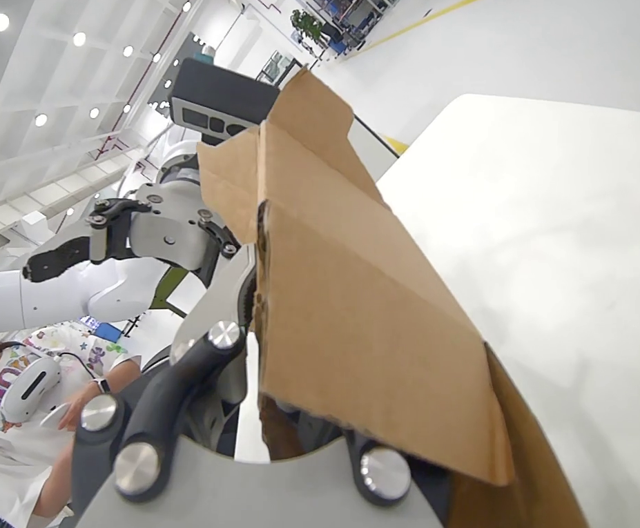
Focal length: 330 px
- Report the depth value at the spot at pixel 501,79. Reply in plain English.
- Relative to the camera, the spot at pixel 501,79 sits at a depth of 54.2 inches.
- Depth reading at the spot at pixel 211,382? Reply in plain English.
- From where the picture was taken, the spot at pixel 211,382 is about 3.1 inches away.
- how far away is the spot at pixel 520,310 from the small green potted plant at 308,22
Reply in plain English.
- As the crow flies, the small green potted plant at 308,22 to the spot at pixel 520,310 is 178.1 inches.
- Does the spot at pixel 489,117 fall at a range of less than 10 inches from the camera?
- No
- what is distance between the spot at pixel 98,120 and the spot at pixel 152,218
Reply in plain English.
- The spot at pixel 152,218 lies at a distance from the spot at pixel 98,120 of about 277.6 inches.
- The small green potted plant at 308,22 — depth? Reply in plain English.
- The distance from the camera to the small green potted plant at 308,22 comes out to 144.9 inches.
- which is deeper the spot at pixel 152,218 or the spot at pixel 520,310
Reply in plain English.
- Checking the spot at pixel 152,218 against the spot at pixel 520,310, the farther from the camera turns out to be the spot at pixel 520,310.
